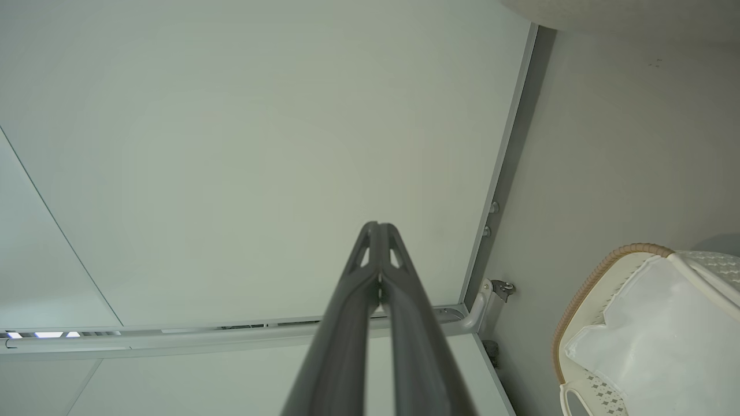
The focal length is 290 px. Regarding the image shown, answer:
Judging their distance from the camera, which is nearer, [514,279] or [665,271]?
[665,271]

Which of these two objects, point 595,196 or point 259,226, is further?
point 259,226

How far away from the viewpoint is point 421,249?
877 millimetres

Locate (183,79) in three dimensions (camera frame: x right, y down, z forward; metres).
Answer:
(-0.392, -0.268, 0.586)

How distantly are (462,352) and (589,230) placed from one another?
1.653 ft

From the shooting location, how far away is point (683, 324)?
351 millimetres

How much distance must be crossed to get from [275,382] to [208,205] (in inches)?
20.36

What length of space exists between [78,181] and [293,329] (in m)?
0.697

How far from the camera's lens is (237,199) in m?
0.732

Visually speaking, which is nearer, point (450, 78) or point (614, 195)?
point (614, 195)

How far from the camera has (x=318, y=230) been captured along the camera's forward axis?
2.643ft

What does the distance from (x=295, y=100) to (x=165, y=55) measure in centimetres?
26.8

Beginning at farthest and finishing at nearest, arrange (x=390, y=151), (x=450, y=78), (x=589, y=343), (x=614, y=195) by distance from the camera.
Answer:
(x=390, y=151) → (x=450, y=78) → (x=614, y=195) → (x=589, y=343)

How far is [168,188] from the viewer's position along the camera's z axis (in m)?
0.695

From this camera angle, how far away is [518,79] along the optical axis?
25.26 inches

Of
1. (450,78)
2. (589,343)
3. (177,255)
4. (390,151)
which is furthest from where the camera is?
(177,255)

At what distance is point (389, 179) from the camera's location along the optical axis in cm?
74.7

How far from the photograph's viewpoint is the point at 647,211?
0.442 meters

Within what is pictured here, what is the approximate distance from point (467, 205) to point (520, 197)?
14.1 cm

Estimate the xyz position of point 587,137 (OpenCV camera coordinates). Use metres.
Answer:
(0.435, -0.138, 0.555)

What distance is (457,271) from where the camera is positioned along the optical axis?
940mm

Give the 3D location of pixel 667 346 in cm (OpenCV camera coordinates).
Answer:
(40.9, 19.3, 36.7)

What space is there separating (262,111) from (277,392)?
726mm
